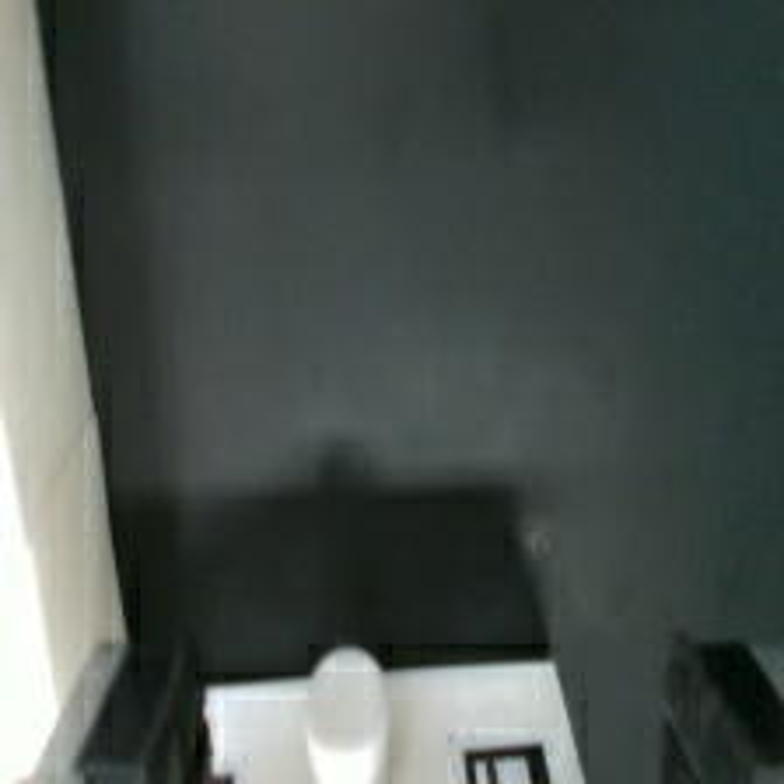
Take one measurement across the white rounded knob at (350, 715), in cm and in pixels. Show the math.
Physical size ≈ 1.8 cm
Edges: (306, 715), (386, 715)
Apparent size = 386 − 306 = 80 px
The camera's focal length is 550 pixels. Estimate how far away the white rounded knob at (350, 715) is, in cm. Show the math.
Depth = focal length × physical size ÷ apparent size = 550 × 1.8 ÷ 80 = 12.4 cm
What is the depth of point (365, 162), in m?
0.116
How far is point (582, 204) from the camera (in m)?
0.121
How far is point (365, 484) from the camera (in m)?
0.136
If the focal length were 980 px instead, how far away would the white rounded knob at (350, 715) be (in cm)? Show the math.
Depth = focal length × physical size ÷ apparent size = 980 × 1.8 ÷ 80 = 22.1 cm
